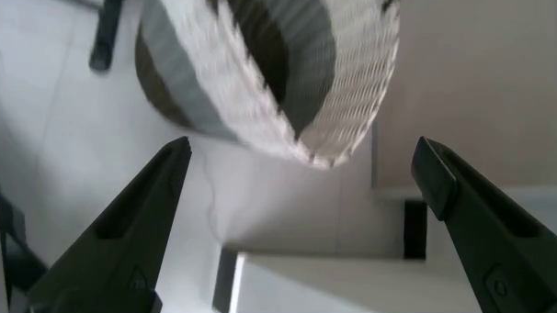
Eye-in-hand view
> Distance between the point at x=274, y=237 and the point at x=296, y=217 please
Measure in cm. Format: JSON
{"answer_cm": 9.3}
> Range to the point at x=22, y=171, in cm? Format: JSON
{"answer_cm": 55.9}
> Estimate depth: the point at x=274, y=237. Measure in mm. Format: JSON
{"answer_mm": 856}
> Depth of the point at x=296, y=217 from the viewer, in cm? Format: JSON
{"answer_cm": 90.4}
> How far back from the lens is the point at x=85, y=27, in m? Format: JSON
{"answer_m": 0.633}
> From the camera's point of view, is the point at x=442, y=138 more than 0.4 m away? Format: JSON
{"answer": true}
